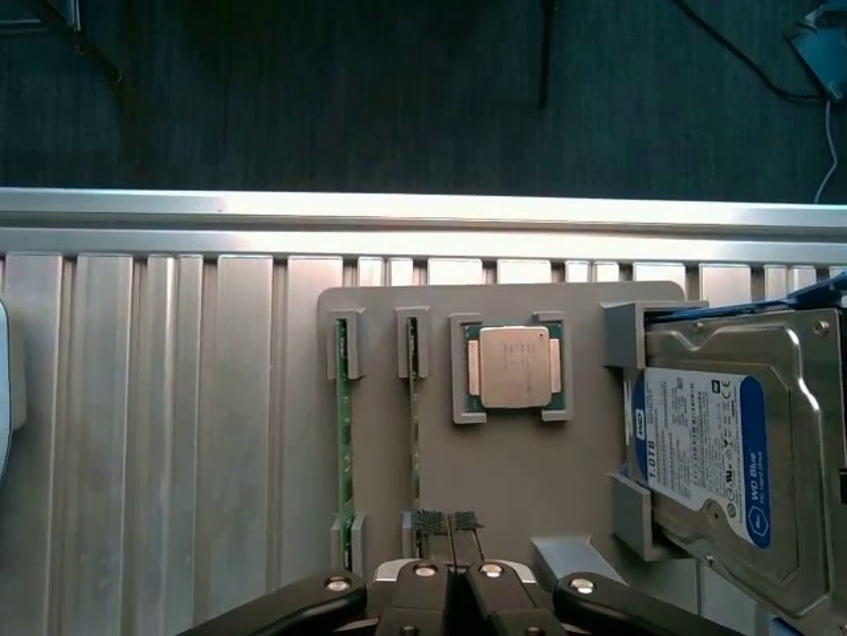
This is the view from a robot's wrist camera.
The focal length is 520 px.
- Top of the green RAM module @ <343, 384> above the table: 2.8 cm
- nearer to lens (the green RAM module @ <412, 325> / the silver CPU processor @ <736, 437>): The silver CPU processor
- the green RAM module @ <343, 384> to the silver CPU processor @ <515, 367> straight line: 9.1 cm
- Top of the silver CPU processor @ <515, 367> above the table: 1.6 cm
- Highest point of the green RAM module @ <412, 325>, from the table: 2.8 cm
